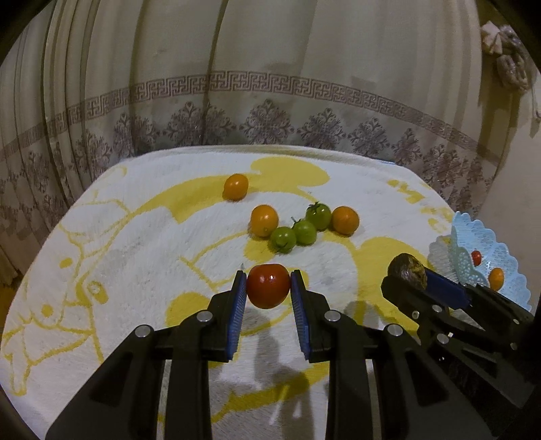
grip width for the orange tomato @ x=235, y=187 (mm):
34
depth at the orange tomato @ x=235, y=187 (mm):
292
less depth (the orange fruit @ x=344, y=219 vs the cloth @ x=151, y=240):
cloth
